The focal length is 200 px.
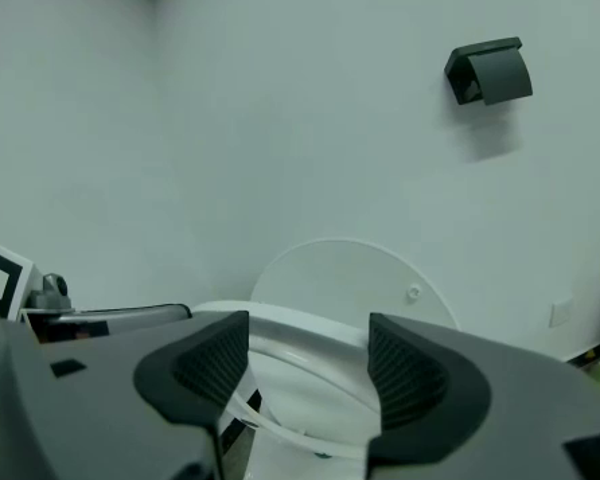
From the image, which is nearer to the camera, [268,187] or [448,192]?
[448,192]

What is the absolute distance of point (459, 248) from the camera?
439 mm

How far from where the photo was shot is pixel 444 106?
0.356 m

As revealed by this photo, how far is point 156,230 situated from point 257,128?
22.28 inches

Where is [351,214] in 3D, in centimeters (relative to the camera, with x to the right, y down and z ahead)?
(14.1, -6.9, 53.8)

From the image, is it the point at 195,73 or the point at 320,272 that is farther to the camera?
the point at 195,73

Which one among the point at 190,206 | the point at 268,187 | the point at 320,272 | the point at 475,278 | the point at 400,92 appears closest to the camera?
the point at 320,272

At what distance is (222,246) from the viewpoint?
0.795 metres

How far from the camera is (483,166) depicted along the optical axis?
0.358 meters

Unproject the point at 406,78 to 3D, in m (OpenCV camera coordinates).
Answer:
(0.263, -0.395, 0.370)

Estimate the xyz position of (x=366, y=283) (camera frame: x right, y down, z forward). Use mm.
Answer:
(90, 60, 267)

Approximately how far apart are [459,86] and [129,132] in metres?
1.156

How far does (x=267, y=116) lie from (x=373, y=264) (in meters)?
0.550

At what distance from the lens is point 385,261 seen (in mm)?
250

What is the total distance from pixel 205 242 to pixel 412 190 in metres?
0.801

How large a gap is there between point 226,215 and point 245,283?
0.272m

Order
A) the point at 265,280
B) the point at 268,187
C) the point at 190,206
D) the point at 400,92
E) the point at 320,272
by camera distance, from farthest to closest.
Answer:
the point at 190,206 > the point at 268,187 > the point at 400,92 > the point at 265,280 > the point at 320,272

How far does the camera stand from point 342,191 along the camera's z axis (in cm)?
53.1

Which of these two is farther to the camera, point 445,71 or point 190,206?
point 190,206

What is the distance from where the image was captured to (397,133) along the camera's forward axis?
0.426 metres

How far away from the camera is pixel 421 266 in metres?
0.495

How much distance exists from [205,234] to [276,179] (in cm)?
42.7

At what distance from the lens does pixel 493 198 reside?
369 millimetres
